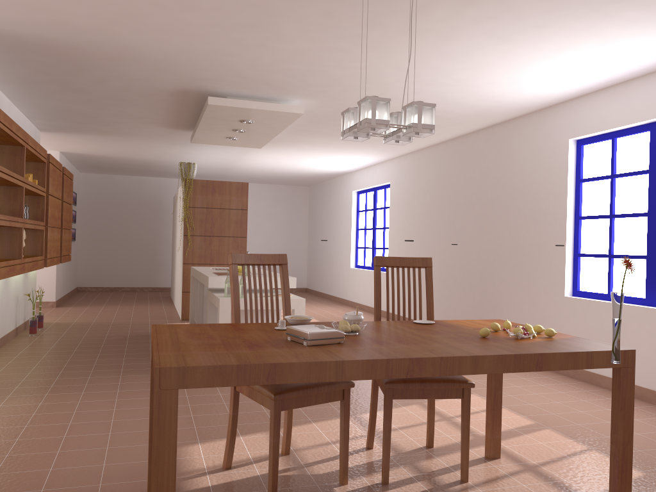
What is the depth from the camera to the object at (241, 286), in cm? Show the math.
Edges: (241, 275), (241, 298)
Physical size across the view ≈ 19.9 cm
Size in pixels = 298 - 275 = 23 px
Focal length ≈ 570 px
Distance = focal length × physical size / size in pixels = 570 × 19.9 / 23 = 493.2 cm
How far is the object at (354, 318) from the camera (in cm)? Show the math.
Edges: (342, 317), (363, 317)
Physical size across the view ≈ 9.6 cm
Size in pixels = 363 - 342 = 21 px
Distance = focal length × physical size / size in pixels = 570 × 9.6 / 21 = 260.6 cm
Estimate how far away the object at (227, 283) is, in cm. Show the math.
Edges: (229, 269), (229, 297)
Physical size across the view ≈ 23.9 cm
Size in pixels = 297 - 269 = 28 px
Distance = focal length × physical size / size in pixels = 570 × 23.9 / 28 = 486.5 cm
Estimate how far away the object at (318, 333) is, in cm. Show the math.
Edges: (286, 334), (344, 334)
Physical size across the view ≈ 22.6 cm
Size in pixels = 344 - 286 = 58 px
Distance = focal length × physical size / size in pixels = 570 × 22.6 / 58 = 222.1 cm
